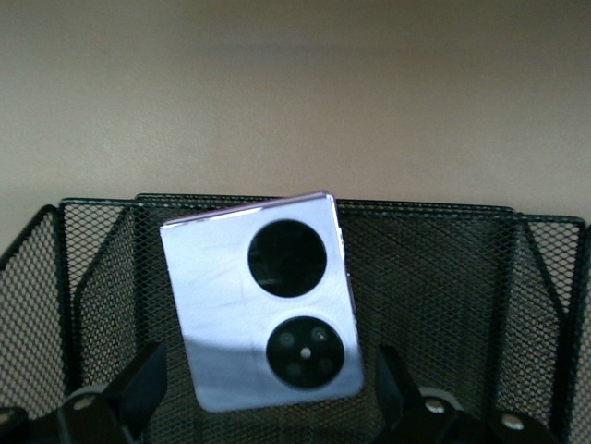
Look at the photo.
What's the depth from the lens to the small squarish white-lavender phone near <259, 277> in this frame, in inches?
It's about 5.7 inches away.
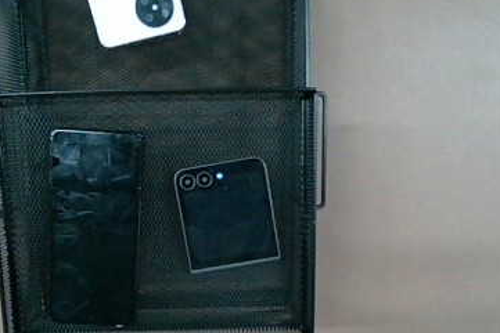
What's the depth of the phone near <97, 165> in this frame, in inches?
It's about 16.2 inches away.
